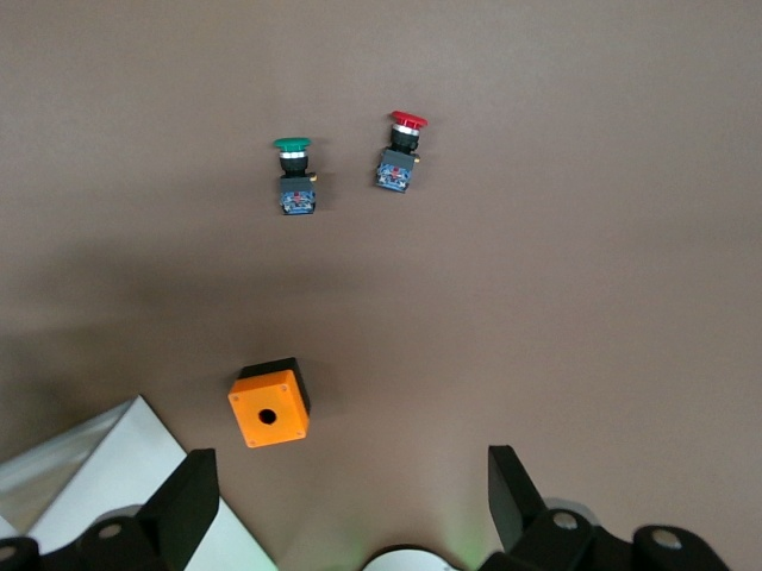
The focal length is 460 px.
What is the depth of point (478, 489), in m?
0.662
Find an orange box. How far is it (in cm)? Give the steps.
Location: (268, 397)
Endpoints: (261, 364), (277, 442)
Span in pixels = sqrt((277 - 261)**2 + (442 - 364)**2) = 80 px
Real span ~ 9.6 cm
Distance from the camera = focal length * real span / span in pixels = 460 * 9.6 / 80 = 55.2 cm
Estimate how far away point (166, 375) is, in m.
0.587
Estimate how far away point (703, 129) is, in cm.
49.5
